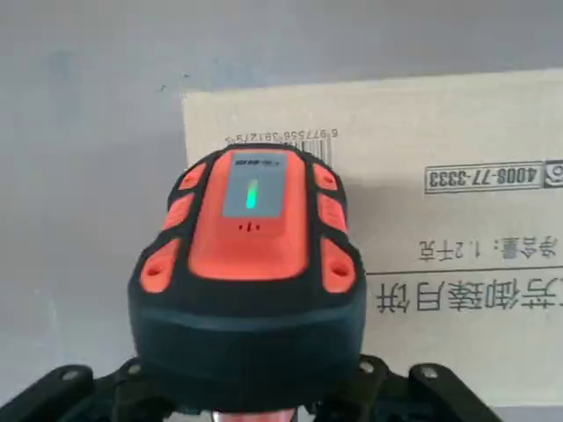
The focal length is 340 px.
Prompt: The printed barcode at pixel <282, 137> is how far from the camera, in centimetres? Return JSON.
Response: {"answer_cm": 18.1}

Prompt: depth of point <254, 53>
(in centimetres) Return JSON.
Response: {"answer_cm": 39.1}

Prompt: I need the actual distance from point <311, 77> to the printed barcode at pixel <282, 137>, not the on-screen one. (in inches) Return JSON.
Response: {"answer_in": 9.6}

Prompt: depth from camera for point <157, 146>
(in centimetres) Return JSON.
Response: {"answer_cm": 41.9}

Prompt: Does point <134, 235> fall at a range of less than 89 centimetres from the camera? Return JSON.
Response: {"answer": true}

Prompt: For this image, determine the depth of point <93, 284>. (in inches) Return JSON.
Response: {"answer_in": 18.3}

